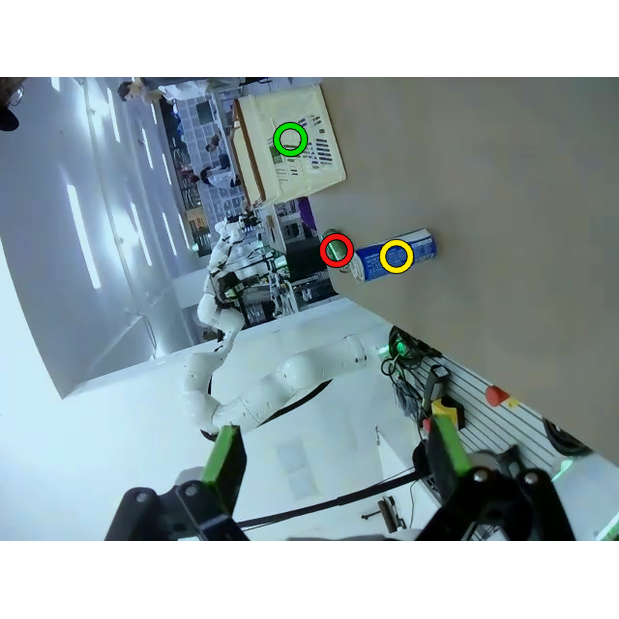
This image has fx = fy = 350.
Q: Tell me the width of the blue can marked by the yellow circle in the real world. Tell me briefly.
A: Probably around 4.9cm.
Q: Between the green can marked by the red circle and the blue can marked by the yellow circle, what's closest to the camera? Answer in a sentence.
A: The blue can is closest.
